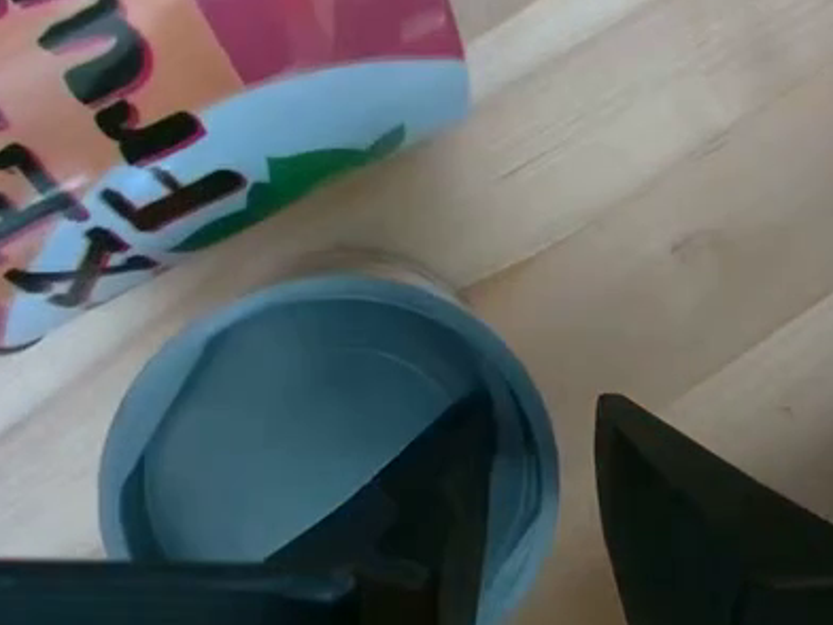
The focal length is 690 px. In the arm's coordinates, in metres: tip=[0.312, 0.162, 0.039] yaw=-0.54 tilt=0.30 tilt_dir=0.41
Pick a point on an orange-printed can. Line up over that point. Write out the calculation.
Orange-printed can: at (92, 79)
Spot straight below the gripper: (531, 414)
Error right in the image ≈ -0.057 m
Error up in the image ≈ 0.047 m
Image right, in the arm's axes = (cos(yaw), sin(yaw)) = (cos(-0.54), sin(-0.54)) = (0.858, -0.514)
Image up, in the arm's axes = (-sin(yaw), cos(yaw)) = (0.514, 0.858)
Move = error right · image right + error up · image up = -0.057 · (0.858, -0.514) + 0.047 · (0.514, 0.858) = (-0.025, 0.070) m
New position = tip + move = (0.312, 0.162) + (-0.025, 0.070) = (0.287, 0.232) m
Distance to move = √((-0.025)² + 0.070²) = 0.074 m
Lined up before moving (within 0.02 m)? 0.074 ≥ 0.02, so no
